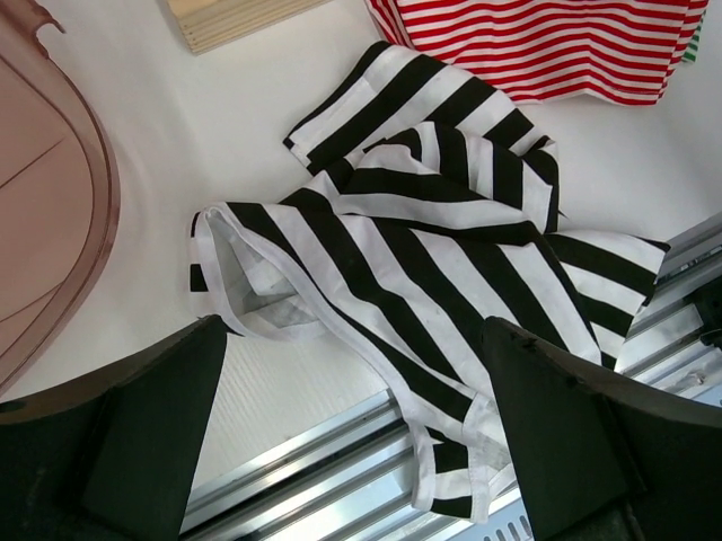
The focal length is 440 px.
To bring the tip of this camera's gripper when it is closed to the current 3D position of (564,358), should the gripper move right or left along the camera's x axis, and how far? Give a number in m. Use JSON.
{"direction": "right", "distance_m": 0.051}

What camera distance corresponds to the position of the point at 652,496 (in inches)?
2.64

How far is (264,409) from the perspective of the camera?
33.2 centimetres

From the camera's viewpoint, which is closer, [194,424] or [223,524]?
[194,424]

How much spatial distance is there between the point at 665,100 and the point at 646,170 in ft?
0.214

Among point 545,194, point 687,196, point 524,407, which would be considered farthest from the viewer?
point 687,196

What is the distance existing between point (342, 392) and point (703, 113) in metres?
0.394

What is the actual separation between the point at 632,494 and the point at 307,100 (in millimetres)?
337

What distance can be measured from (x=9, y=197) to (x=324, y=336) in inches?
9.87

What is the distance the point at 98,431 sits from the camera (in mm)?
79

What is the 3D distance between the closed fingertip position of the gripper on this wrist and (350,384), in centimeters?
20.2

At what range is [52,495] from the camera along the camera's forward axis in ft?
0.222

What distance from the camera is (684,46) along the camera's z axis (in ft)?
1.122

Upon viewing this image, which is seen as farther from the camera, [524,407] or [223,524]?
[223,524]

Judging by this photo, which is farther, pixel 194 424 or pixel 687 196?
pixel 687 196

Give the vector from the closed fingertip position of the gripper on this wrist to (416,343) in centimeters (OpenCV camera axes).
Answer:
(4.1, 3.0, 16.8)

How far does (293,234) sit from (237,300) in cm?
6.7

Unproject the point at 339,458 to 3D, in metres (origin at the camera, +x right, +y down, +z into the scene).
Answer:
(-0.018, 0.142, 0.338)

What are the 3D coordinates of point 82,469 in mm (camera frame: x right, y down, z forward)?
(-48, 33, 75)

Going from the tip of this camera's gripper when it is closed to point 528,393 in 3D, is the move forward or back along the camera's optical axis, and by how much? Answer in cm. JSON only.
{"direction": "back", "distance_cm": 3.5}

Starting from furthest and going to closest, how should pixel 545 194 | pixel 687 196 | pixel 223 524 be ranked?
pixel 687 196 > pixel 223 524 > pixel 545 194

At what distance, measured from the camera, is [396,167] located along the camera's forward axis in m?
0.299

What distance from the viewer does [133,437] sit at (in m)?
0.091

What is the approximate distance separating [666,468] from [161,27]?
0.405 m

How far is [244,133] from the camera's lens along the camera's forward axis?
34.0cm

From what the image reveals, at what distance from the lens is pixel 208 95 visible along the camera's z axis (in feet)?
1.112

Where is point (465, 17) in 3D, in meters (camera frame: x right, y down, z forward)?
(0.080, -0.200, 0.339)
